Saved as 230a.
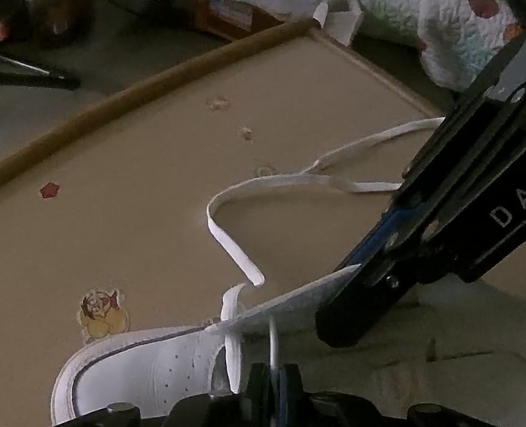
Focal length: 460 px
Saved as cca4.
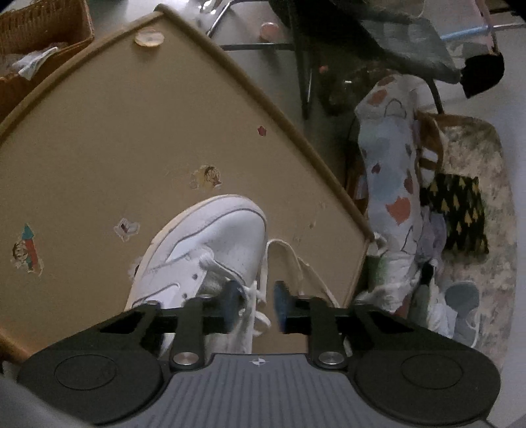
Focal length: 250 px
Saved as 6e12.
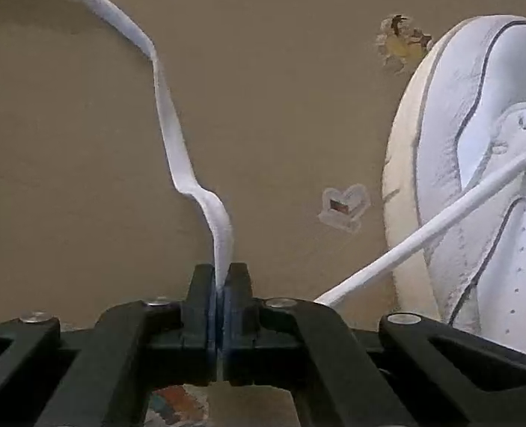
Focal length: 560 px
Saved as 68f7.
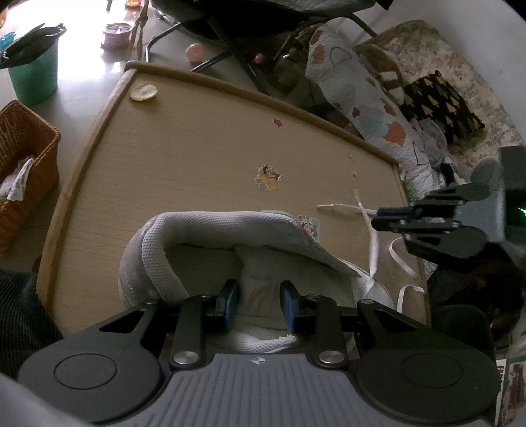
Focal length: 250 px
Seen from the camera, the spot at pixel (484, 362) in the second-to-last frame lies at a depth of 3.5 inches.
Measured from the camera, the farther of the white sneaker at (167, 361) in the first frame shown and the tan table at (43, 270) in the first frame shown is the tan table.
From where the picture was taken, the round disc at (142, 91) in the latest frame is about 9.2 inches away.
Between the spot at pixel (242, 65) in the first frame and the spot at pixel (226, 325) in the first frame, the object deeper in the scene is the spot at pixel (242, 65) in the first frame.
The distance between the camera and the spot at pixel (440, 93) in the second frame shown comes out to 50.1 inches.
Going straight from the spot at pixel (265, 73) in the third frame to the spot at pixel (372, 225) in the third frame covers 2.8 inches.
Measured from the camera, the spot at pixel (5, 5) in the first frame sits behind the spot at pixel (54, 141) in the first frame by 31.8 inches.
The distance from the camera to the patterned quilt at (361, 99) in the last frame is 32.4 inches.
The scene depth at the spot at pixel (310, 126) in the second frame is 40.9 inches.
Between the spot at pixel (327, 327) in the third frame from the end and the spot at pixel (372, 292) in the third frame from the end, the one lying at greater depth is the spot at pixel (372, 292) in the third frame from the end.
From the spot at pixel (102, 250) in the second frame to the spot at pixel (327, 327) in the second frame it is 6.8 inches.
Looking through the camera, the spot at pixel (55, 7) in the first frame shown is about 41.9 inches away.
